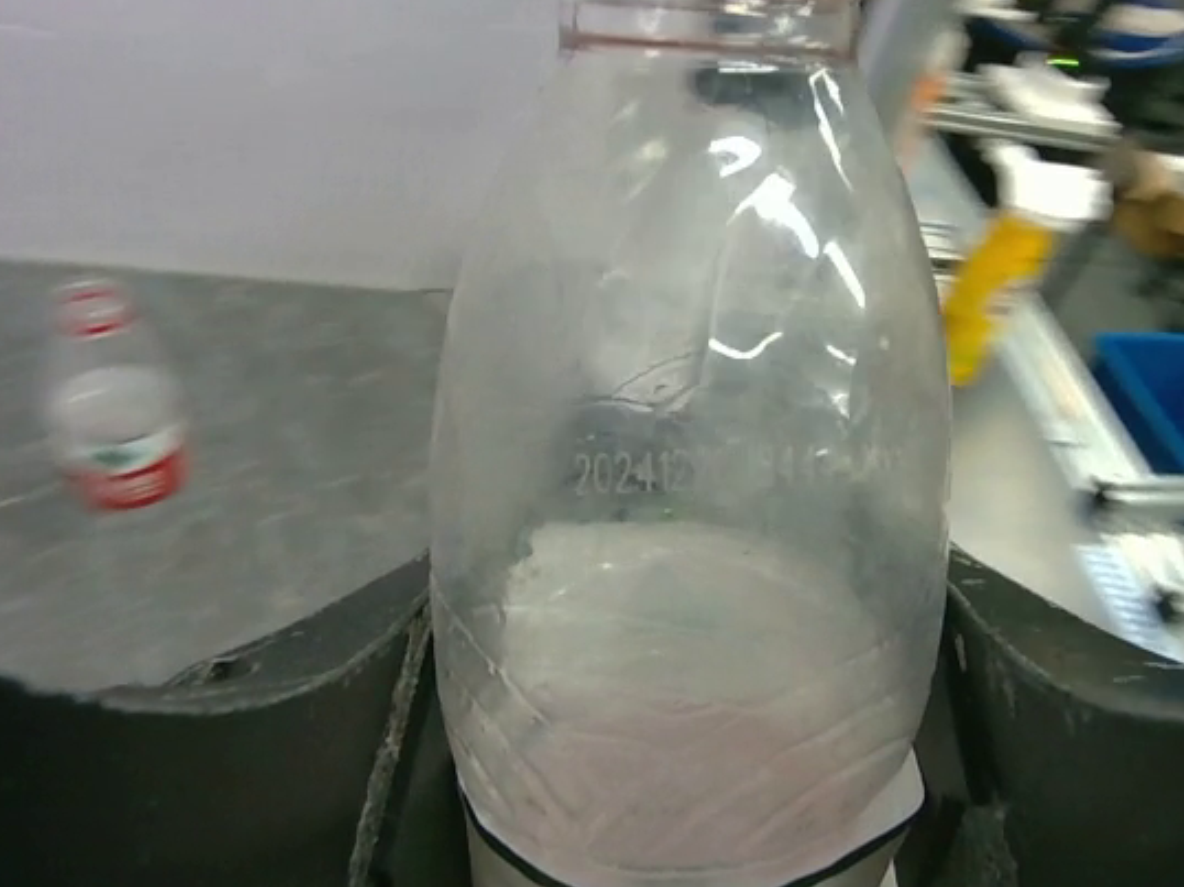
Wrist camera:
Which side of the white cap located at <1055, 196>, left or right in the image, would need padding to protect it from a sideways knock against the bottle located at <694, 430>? Left.
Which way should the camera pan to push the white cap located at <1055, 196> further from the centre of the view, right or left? Left.
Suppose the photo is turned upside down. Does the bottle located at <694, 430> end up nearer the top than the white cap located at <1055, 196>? Yes.
